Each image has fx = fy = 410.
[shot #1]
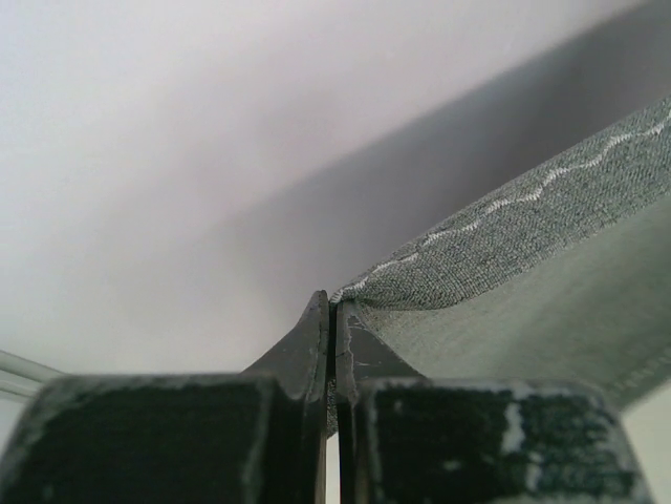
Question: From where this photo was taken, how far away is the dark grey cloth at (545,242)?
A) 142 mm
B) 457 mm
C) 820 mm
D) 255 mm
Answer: A

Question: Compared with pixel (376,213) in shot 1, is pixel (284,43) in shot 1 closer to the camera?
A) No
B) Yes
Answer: B

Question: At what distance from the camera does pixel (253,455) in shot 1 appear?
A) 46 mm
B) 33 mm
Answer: B

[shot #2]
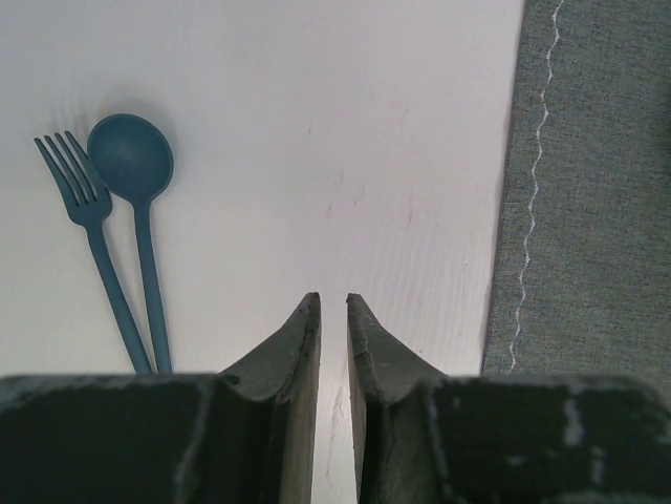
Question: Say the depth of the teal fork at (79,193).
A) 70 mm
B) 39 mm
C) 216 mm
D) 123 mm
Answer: C

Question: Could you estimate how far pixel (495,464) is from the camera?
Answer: 30 mm

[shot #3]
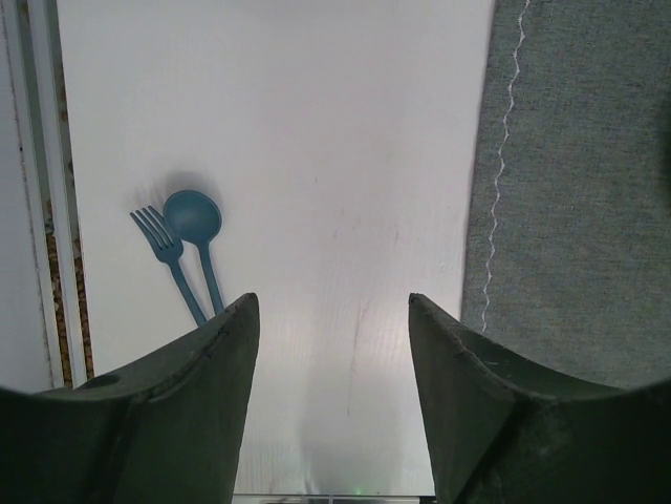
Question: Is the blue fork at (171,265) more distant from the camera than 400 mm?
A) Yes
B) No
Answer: B

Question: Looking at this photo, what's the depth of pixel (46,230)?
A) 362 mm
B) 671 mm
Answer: A

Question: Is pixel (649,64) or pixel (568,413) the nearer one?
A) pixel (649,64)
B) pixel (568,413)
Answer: B

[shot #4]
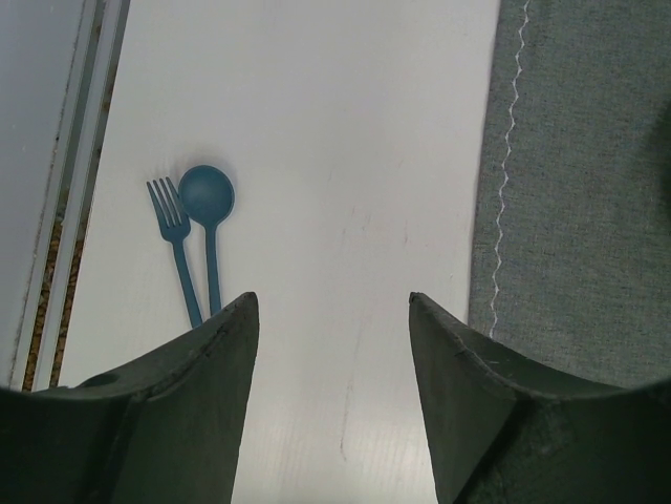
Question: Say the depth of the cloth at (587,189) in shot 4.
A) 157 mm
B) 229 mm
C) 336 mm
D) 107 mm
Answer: C

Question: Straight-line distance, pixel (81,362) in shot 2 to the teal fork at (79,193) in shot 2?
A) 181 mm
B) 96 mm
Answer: B

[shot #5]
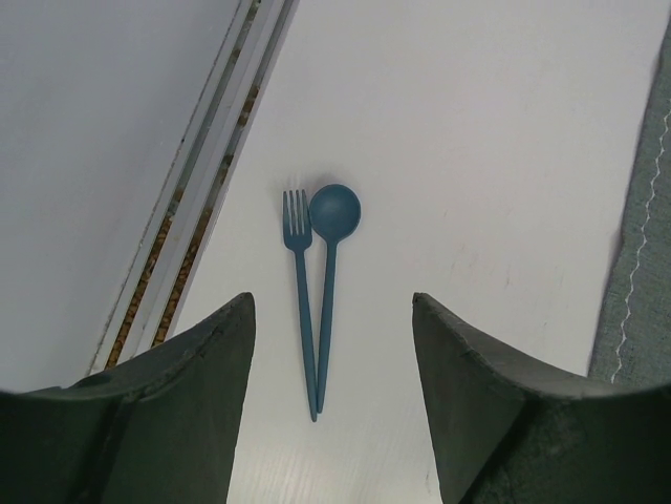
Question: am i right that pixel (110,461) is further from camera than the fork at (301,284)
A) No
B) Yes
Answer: A

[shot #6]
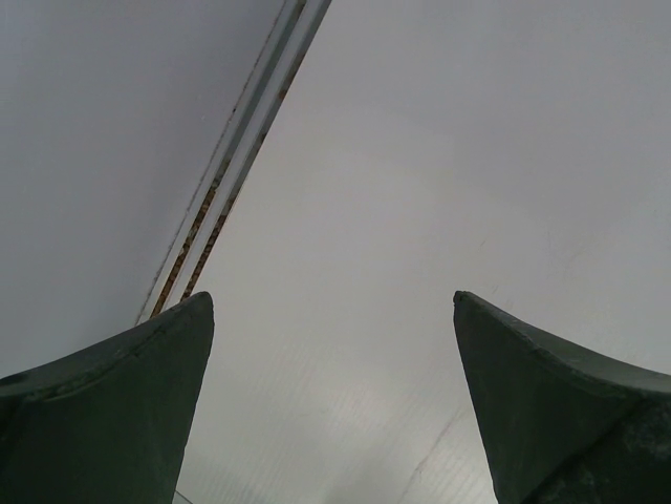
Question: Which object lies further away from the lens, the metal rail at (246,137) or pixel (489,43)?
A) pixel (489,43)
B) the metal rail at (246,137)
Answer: B

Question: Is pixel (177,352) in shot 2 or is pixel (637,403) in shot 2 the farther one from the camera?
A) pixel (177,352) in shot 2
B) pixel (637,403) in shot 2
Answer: A

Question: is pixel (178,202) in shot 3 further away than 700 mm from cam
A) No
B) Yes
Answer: A

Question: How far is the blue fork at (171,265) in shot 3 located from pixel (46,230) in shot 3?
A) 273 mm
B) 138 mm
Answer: B

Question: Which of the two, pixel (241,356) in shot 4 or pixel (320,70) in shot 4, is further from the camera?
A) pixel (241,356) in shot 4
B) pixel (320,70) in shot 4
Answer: B

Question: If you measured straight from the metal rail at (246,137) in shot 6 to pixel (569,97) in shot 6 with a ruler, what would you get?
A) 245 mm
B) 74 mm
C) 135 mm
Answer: A

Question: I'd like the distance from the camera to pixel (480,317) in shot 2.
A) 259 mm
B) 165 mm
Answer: A

